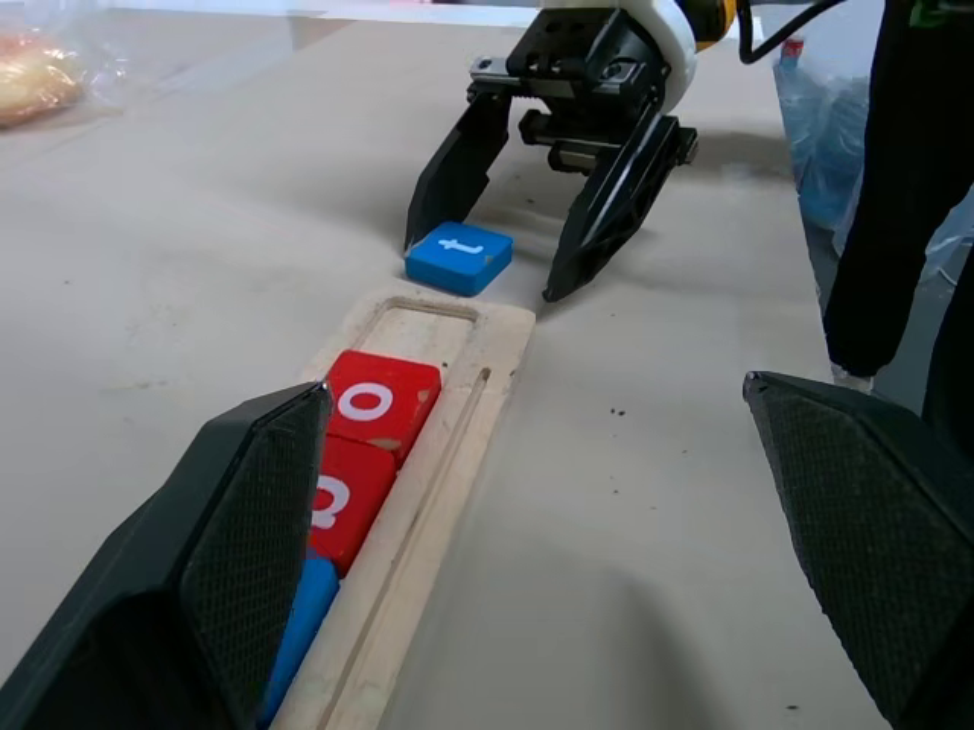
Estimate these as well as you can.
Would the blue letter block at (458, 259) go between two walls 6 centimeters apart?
Yep
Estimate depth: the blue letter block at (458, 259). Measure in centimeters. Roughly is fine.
22
